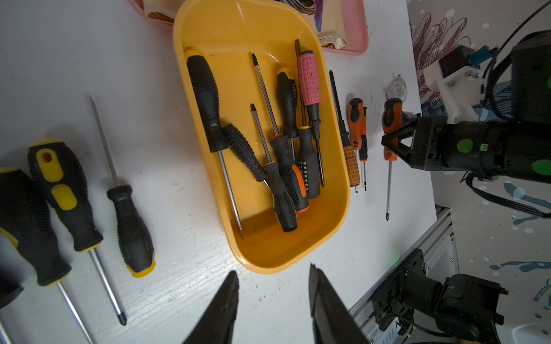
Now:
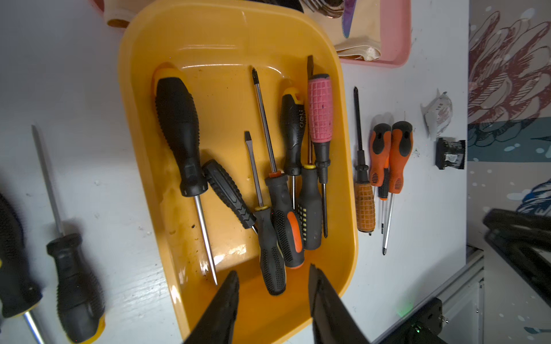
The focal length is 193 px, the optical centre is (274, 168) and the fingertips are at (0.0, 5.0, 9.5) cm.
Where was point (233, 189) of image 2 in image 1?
[248, 147]
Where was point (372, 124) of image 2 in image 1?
[347, 99]
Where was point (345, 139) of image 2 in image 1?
[331, 104]
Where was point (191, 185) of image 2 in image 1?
[217, 140]
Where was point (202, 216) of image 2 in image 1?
[225, 170]
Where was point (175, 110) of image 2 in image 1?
[201, 80]
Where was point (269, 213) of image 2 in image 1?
[277, 166]
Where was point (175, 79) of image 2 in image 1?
[200, 57]
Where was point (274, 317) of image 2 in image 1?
[289, 247]
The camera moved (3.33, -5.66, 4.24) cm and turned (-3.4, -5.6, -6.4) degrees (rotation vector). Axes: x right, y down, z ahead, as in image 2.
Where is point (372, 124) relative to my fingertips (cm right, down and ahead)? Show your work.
Same point in image 1: (347, 99)
Lens distortion: small, but non-square pixels can throw off triangulation
Estimated depth ≈ 28.4 cm
Right of the camera ≈ 14.5 cm
Down from the camera ≈ -6.1 cm
Offset = (right, down, depth) − fingertips = (14.5, -6.1, 28.4) − (0.0, 5.0, 9.5) = (14.5, -11.1, 18.9) cm
If I closed now, would that point be between the fingertips? no
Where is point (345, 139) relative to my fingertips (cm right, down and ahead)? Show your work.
Same point in image 1: (331, 104)
Lens distortion: small, but non-square pixels can throw off triangulation
Estimated depth ≈ 17.6 cm
Right of the camera = (x − centre x) × depth ÷ focal length = (345 − 274) × 17.6 ÷ 193 = 6.5 cm
Down from the camera = (y − centre y) × depth ÷ focal length = (139 − 168) × 17.6 ÷ 193 = -2.6 cm
Offset = (right, down, depth) − fingertips = (6.5, -2.6, 17.6) − (0.0, 5.0, 9.5) = (6.5, -7.6, 8.1) cm
If I closed now, would that point be between the fingertips? no
